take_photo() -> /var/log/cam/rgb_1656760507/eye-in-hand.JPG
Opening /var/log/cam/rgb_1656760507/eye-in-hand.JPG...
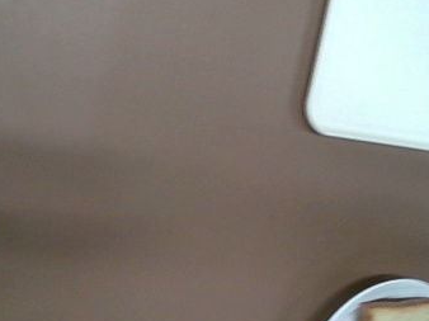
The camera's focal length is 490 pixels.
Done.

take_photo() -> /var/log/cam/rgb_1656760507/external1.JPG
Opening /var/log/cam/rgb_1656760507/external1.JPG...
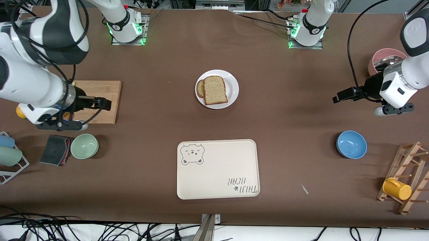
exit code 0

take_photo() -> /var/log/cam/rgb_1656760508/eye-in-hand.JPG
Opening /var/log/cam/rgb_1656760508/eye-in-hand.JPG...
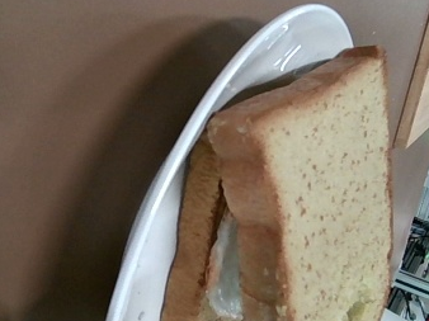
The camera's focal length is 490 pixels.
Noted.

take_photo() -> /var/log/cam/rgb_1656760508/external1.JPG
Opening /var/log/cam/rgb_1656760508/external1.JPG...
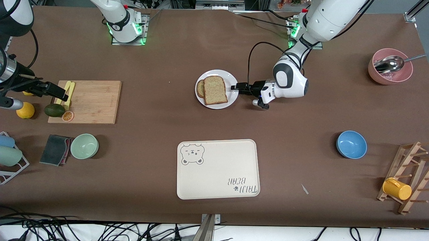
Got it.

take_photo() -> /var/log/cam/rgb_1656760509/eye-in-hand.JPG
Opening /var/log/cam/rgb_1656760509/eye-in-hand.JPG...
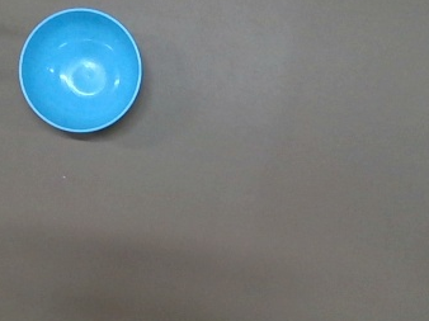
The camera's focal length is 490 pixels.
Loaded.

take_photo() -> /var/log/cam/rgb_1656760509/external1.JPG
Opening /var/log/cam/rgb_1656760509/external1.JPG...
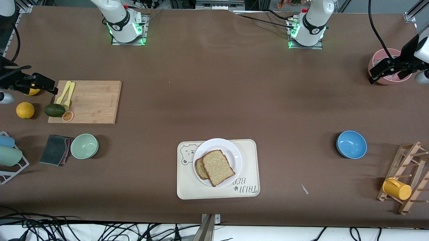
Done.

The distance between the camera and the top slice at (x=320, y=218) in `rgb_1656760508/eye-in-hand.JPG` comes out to 19.3 cm.
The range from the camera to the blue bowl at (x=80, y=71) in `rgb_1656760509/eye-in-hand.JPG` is 55.8 cm.
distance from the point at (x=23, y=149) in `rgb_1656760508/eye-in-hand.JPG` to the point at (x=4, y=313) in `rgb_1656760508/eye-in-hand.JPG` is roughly 4.8 cm
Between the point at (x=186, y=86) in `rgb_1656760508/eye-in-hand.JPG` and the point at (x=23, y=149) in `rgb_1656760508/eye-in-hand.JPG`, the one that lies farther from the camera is the point at (x=186, y=86) in `rgb_1656760508/eye-in-hand.JPG`.
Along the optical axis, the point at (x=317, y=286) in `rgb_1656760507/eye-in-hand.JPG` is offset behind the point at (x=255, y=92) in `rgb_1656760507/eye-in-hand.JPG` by 9.1 cm.
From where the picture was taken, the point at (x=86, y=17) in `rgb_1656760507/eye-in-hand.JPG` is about 42.6 cm away.
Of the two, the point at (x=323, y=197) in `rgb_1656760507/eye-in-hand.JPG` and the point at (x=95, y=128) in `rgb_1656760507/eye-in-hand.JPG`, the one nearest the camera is the point at (x=95, y=128) in `rgb_1656760507/eye-in-hand.JPG`.
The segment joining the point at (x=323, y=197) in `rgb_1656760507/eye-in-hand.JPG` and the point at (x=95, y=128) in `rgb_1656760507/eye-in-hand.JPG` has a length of 27.1 cm.
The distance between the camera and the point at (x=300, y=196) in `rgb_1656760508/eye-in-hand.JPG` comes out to 17.9 cm.
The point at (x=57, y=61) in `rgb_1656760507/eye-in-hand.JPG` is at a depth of 42.4 cm.
